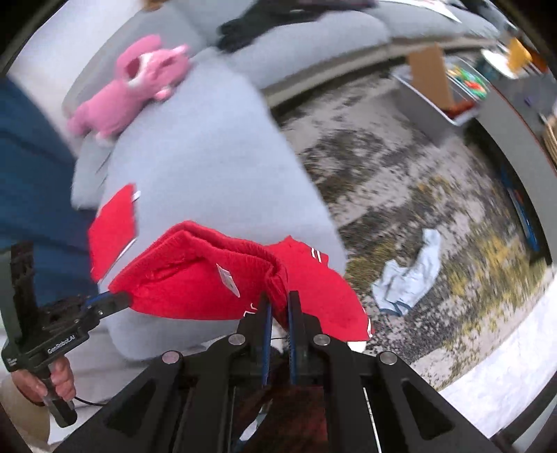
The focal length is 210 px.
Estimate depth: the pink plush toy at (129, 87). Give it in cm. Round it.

Around 58cm.

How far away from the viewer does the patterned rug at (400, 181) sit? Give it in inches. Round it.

Around 28in.

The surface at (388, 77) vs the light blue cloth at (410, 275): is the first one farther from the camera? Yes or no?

Yes.

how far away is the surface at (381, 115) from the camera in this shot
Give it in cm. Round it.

Around 79cm.

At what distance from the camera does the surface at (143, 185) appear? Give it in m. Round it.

Around 0.52m.

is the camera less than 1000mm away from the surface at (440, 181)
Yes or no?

Yes.

